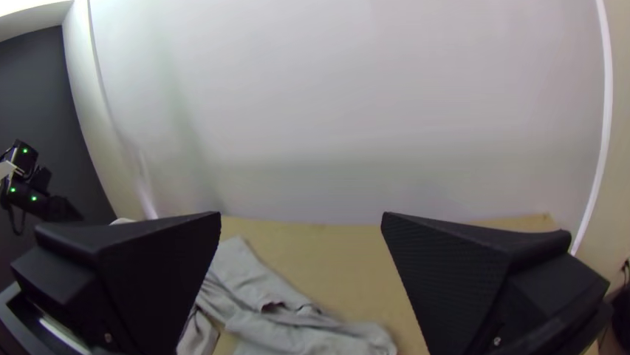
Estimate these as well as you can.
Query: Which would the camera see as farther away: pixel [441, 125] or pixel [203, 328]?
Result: pixel [441, 125]
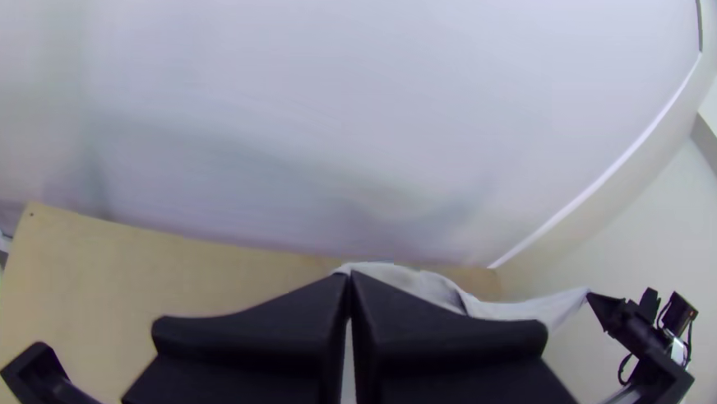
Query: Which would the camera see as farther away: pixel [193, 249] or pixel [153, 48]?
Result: pixel [193, 249]
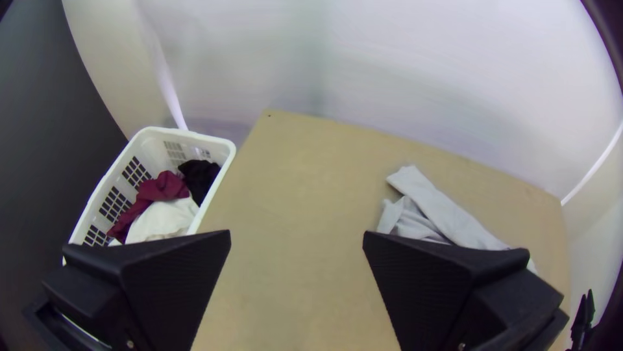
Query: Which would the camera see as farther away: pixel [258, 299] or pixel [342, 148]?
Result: pixel [342, 148]
